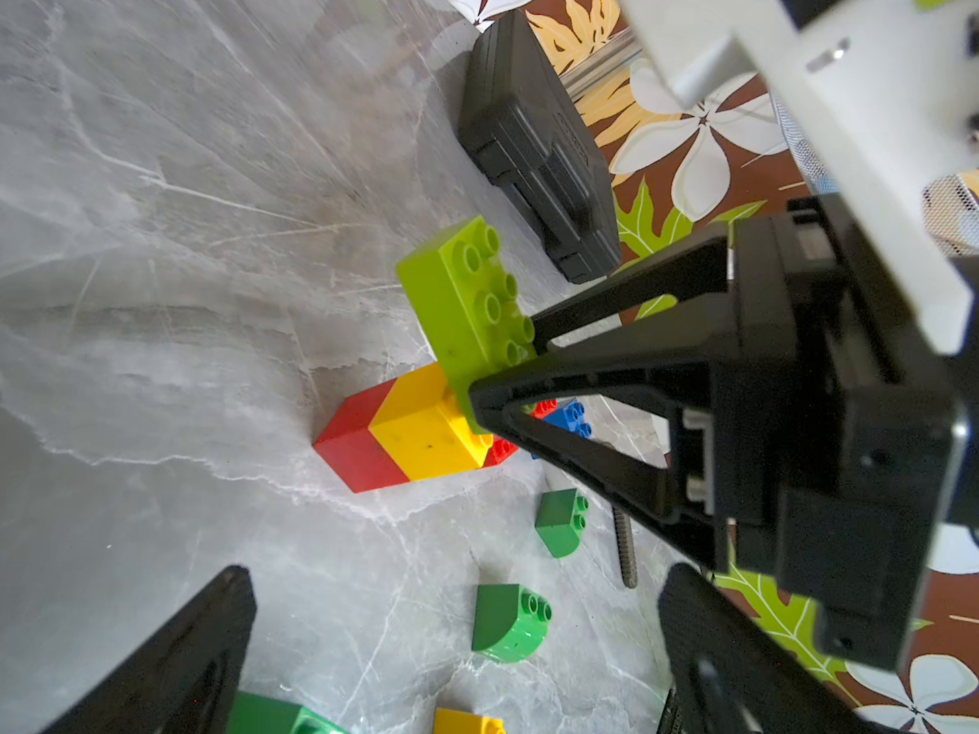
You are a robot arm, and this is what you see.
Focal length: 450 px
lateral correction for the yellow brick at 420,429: 13 millimeters left
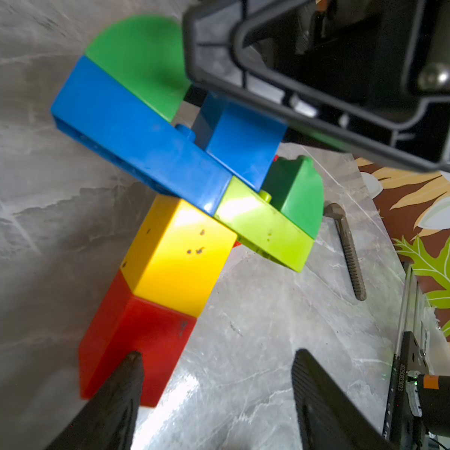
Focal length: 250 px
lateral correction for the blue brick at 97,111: 37 millimeters left
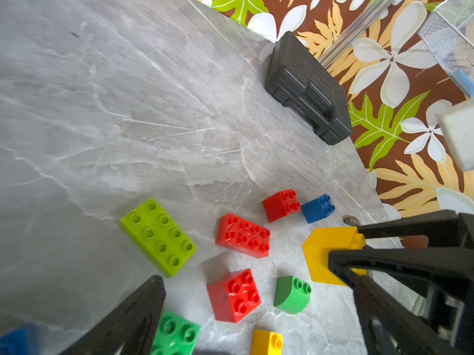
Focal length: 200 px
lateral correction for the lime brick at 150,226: 95 millimeters left
